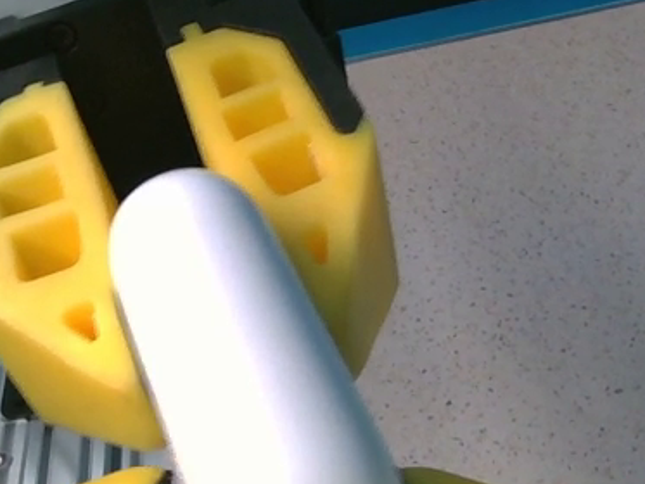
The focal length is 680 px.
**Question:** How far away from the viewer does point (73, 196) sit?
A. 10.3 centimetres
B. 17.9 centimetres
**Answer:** A

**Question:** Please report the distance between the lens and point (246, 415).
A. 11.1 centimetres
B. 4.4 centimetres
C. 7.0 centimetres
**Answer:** C

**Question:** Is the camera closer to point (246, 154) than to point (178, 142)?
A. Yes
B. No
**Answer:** A

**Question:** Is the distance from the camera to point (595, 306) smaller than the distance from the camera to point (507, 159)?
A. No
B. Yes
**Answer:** B

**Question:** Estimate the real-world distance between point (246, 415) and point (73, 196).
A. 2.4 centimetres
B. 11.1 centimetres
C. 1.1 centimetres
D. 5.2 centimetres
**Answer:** D

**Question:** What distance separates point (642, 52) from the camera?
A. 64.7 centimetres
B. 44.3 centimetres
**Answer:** A

